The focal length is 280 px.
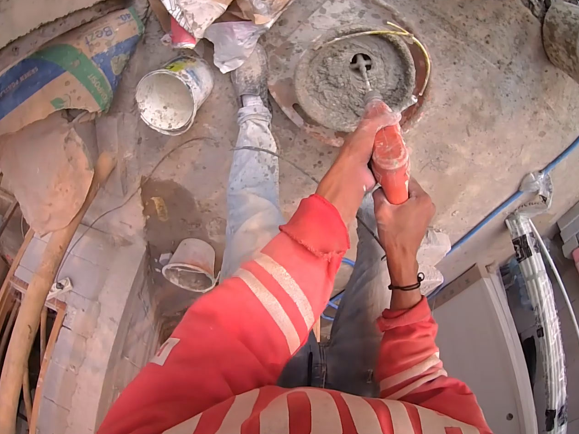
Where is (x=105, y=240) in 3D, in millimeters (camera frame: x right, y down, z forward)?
(-1037, 144, 1345)

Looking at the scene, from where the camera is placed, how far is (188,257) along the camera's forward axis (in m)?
1.313

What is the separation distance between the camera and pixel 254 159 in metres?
0.683

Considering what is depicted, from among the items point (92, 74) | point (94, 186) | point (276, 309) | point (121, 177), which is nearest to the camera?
point (276, 309)

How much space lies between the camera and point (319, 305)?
337 millimetres

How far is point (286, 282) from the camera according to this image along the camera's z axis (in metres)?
0.311

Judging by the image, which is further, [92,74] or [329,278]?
[92,74]

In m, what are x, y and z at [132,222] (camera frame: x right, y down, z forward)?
(-0.783, 0.031, 1.256)

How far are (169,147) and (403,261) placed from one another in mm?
925

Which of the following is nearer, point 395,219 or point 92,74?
point 395,219

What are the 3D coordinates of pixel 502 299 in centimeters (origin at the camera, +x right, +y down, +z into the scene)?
(132.7, 52.9, 132.6)

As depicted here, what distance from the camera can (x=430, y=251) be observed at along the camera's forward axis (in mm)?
1239

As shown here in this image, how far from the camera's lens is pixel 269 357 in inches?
11.65

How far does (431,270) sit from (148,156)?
4.621ft

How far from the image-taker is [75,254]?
1.258m

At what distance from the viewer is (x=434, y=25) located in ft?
1.914

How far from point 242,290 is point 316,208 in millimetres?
131

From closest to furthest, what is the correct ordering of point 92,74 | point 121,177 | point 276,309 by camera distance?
point 276,309
point 92,74
point 121,177

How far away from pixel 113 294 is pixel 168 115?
98.7 cm

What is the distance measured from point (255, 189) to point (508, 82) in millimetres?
928

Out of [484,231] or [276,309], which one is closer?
[276,309]

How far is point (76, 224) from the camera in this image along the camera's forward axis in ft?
2.204

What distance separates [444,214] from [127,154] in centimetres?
138.7
